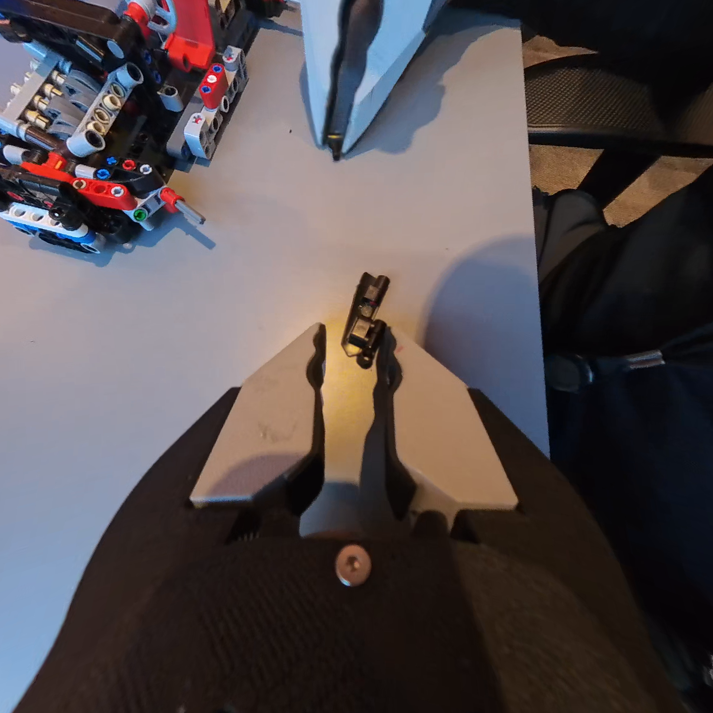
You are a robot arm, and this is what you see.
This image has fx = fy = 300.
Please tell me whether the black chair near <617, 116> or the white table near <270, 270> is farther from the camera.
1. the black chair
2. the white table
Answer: 1
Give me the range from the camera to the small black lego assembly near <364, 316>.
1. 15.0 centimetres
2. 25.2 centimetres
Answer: 1
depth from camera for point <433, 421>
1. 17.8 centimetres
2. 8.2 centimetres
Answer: 2
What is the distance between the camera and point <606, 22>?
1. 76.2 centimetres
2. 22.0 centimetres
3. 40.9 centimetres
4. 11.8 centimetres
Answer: 2
